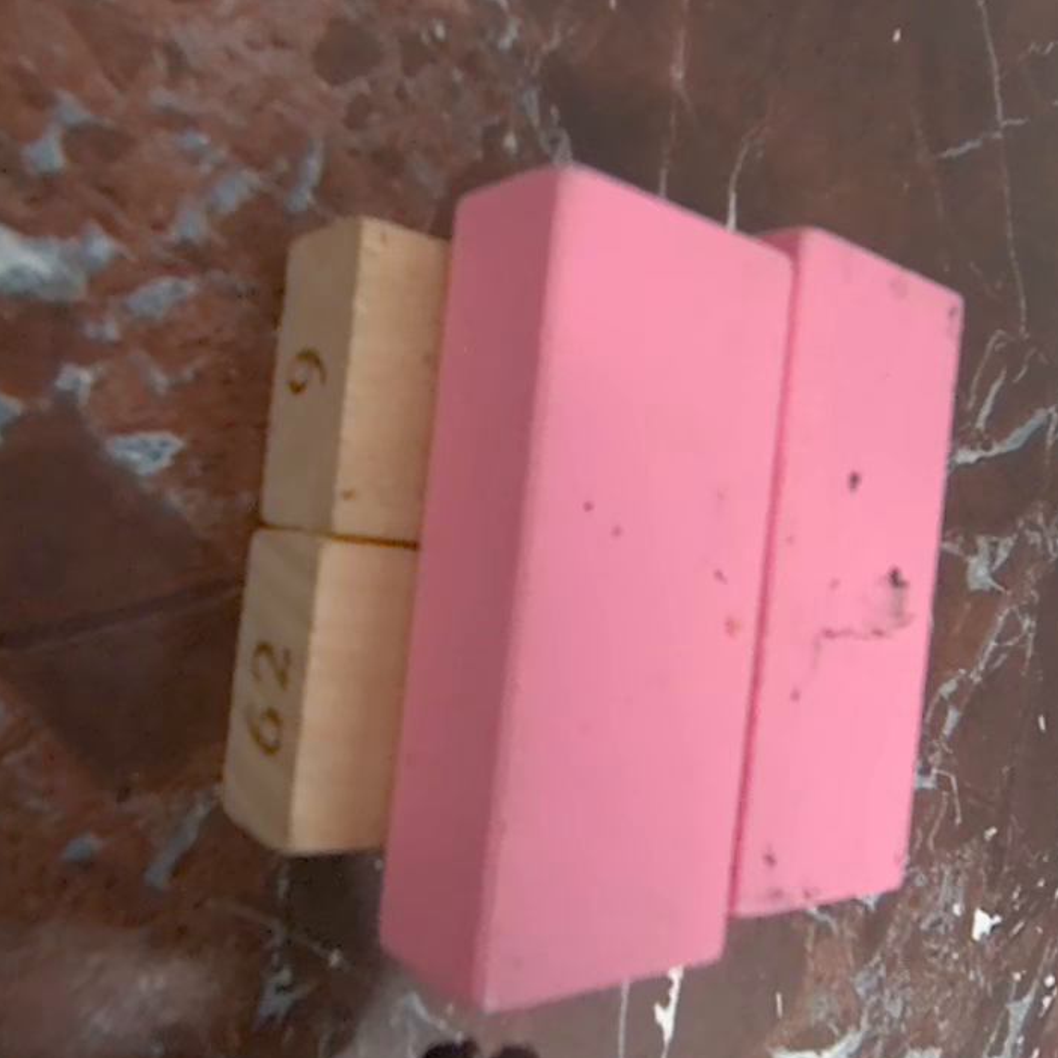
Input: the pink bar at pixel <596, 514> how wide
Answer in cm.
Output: 3.1 cm.
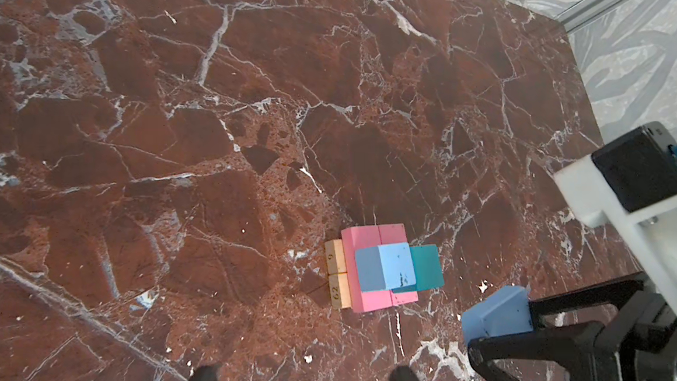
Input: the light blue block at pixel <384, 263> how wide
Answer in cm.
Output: 4.0 cm.
